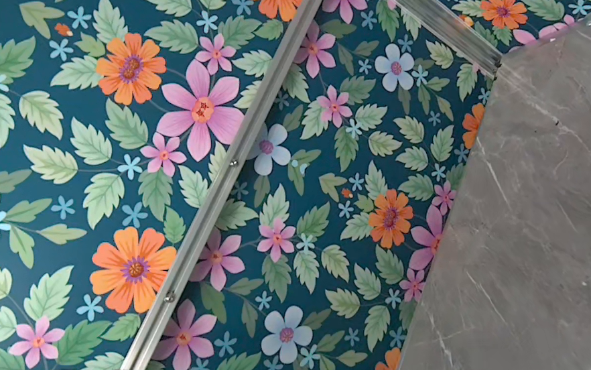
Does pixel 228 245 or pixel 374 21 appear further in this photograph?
pixel 374 21

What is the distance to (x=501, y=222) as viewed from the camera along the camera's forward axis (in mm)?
661

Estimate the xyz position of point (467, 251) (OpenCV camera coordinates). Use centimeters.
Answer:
(28.2, 10.1, 70.3)

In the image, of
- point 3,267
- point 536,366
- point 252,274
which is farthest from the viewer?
point 252,274

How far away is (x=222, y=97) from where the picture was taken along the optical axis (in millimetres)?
762

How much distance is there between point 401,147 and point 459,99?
6.73 inches

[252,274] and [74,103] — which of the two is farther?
[252,274]

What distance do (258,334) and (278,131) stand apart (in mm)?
320

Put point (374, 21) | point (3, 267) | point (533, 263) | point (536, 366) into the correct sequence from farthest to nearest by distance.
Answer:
point (374, 21)
point (3, 267)
point (533, 263)
point (536, 366)

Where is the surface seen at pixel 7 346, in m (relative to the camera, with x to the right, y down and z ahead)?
(-0.375, 0.200, 0.652)

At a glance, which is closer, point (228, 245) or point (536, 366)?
point (536, 366)

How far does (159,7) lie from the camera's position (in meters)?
0.738

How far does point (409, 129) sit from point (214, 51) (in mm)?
387

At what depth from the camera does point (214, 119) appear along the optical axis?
756mm

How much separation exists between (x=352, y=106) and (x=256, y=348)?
433 mm

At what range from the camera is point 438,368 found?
65.2cm

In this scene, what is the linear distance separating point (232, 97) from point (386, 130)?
29.5cm

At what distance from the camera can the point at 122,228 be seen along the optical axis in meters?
0.703

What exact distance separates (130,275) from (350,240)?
36.2cm

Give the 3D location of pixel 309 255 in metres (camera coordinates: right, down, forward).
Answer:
(0.031, 0.115, 0.793)

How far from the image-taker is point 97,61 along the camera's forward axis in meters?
0.707

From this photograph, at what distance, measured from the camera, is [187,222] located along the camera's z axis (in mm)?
733

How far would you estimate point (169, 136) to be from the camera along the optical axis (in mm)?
733
